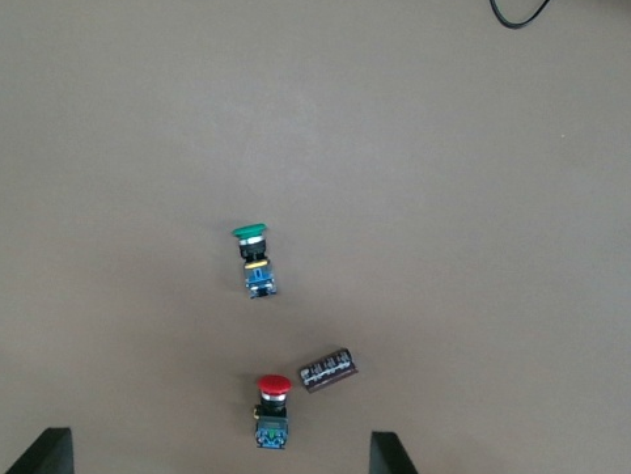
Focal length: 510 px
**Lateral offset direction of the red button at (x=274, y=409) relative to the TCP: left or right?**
right

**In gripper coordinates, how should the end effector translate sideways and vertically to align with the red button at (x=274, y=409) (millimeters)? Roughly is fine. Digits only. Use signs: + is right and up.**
(31, -154)

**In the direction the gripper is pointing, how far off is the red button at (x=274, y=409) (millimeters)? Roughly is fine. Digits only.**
390

